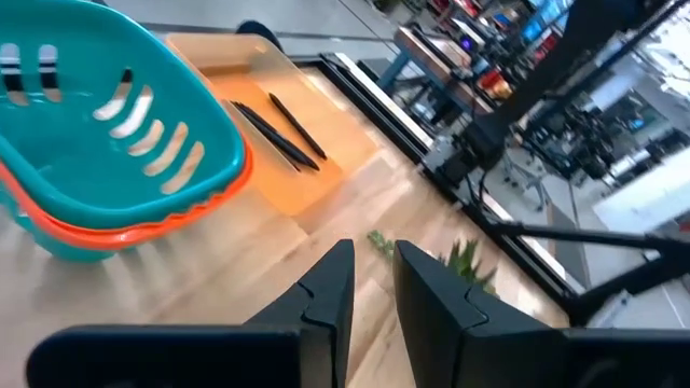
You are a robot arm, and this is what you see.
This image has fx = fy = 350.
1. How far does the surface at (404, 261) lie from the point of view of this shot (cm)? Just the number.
8.9
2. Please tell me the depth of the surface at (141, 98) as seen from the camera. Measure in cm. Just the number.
39.2
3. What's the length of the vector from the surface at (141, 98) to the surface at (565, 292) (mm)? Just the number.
799
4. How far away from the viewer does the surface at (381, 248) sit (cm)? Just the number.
48.2
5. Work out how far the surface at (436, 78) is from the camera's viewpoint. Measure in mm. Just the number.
1697
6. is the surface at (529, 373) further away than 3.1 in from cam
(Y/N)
N
